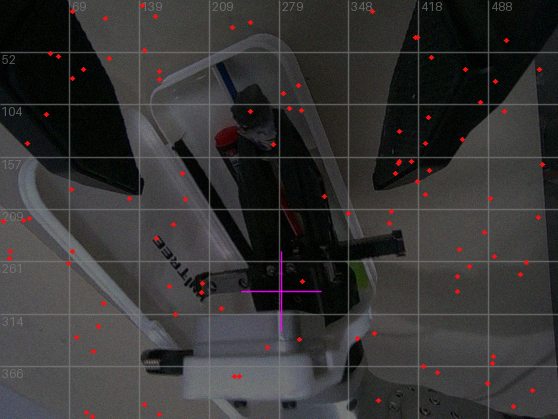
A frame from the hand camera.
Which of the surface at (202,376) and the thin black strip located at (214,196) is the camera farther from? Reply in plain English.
Of the surface at (202,376) and the thin black strip located at (214,196), the one farther from the camera is the thin black strip located at (214,196).
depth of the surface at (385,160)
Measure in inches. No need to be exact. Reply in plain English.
The surface at (385,160) sits 4 in from the camera.
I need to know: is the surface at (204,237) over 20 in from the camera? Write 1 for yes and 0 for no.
0
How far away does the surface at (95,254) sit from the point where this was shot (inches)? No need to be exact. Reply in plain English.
As far as I can tell, the surface at (95,254) is 7 in from the camera.
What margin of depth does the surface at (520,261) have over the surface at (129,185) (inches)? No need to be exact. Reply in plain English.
Measured from the camera, the surface at (520,261) sits behind the surface at (129,185) by 6 in.
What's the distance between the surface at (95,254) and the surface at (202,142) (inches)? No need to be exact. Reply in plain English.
A string stretched from the surface at (95,254) to the surface at (202,142) would measure 4 in.
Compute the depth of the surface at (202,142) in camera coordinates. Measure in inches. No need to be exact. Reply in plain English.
Seen from the camera, the surface at (202,142) lies at a depth of 9 in.
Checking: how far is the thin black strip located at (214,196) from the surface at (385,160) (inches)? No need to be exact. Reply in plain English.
The straight-line distance between the thin black strip located at (214,196) and the surface at (385,160) is 6 in.
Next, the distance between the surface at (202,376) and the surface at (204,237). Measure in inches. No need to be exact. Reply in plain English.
The surface at (202,376) and the surface at (204,237) sit about 6 in from each other.
